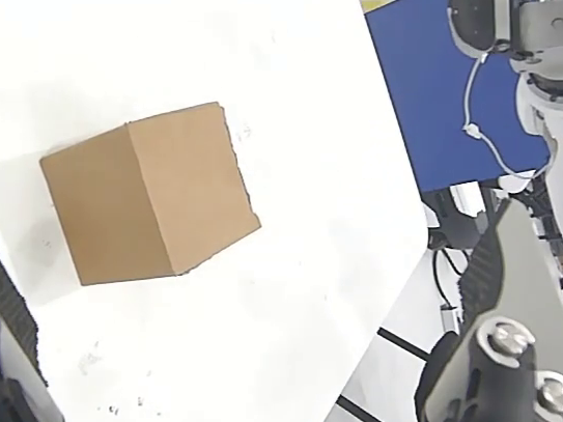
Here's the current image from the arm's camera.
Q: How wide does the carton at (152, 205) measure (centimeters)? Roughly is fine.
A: 11 centimeters.
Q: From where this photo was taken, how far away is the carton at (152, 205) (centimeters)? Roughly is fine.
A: 26 centimeters.
